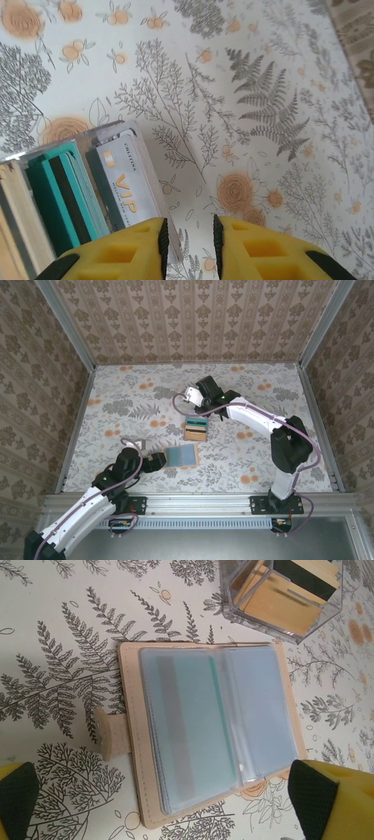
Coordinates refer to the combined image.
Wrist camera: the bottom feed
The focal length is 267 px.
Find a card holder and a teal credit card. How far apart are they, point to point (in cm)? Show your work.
Card holder: at (210, 724), depth ≈ 17.2 cm
Teal credit card: at (189, 717), depth ≈ 16.5 cm
Gap across the image ≈ 1.5 cm
Depth gap = 17.2 - 16.5 = 0.7 cm
Straight-line distance = √(gap across the image² + depth gap²) = √(1.5² + 0.7²) = 1.7 cm
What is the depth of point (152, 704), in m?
0.155
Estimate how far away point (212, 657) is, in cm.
18.7
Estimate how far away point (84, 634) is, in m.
0.149
